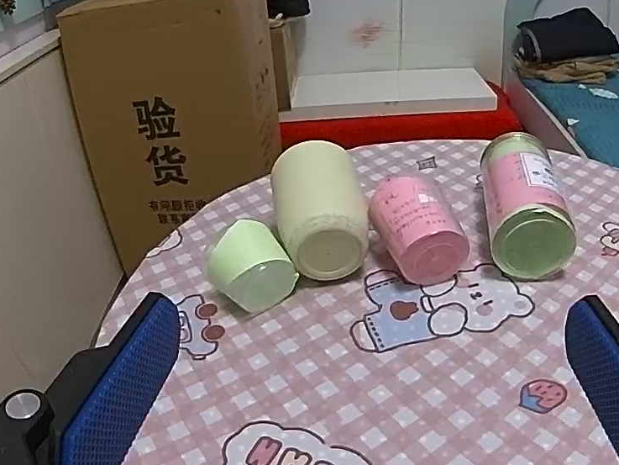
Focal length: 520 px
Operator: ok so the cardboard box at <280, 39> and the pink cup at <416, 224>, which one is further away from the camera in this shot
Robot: The cardboard box
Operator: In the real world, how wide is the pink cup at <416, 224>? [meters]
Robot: 0.055 meters
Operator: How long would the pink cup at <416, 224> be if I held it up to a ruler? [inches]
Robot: 3.6 inches
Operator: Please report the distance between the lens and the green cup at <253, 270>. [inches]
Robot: 13.8 inches
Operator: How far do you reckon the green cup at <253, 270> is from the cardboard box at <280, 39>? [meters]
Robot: 1.159 meters
